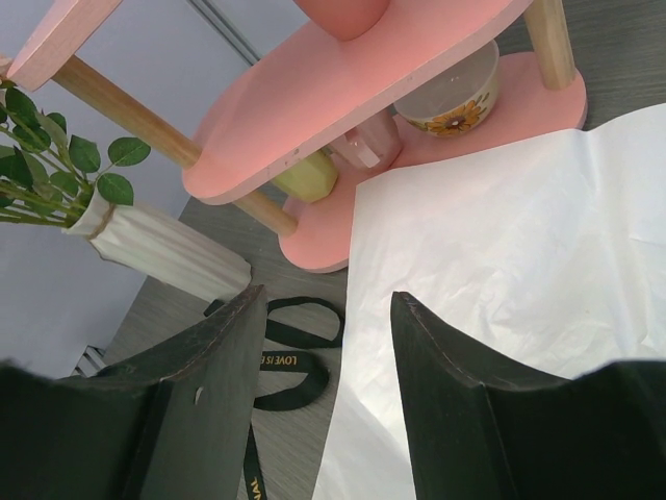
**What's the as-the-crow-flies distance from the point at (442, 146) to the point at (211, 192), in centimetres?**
roughly 25.8 cm

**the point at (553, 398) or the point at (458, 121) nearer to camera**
That would be the point at (553, 398).

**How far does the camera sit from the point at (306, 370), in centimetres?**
Close to 46.8 cm.

